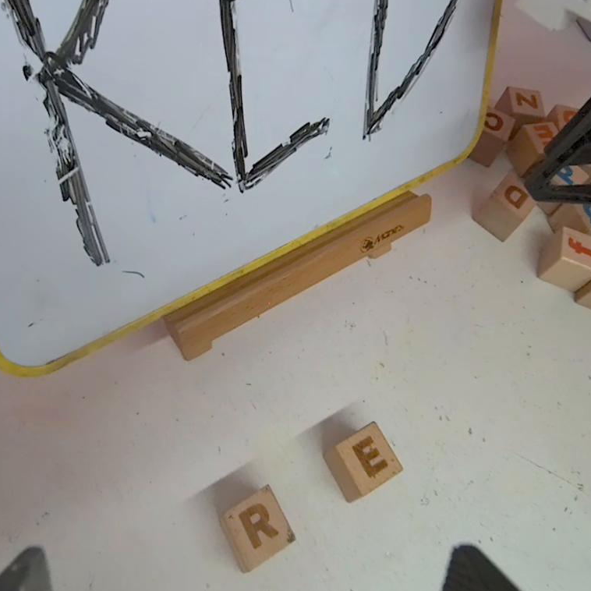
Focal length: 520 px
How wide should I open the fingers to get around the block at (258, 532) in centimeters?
Approx. 3 centimetres.
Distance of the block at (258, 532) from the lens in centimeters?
Approx. 28 centimetres.
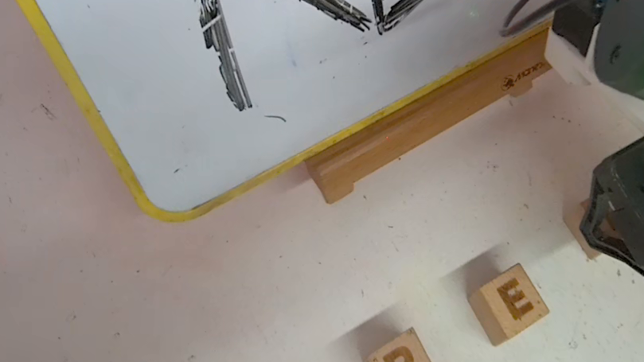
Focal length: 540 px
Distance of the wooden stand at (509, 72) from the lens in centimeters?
Approx. 35 centimetres.
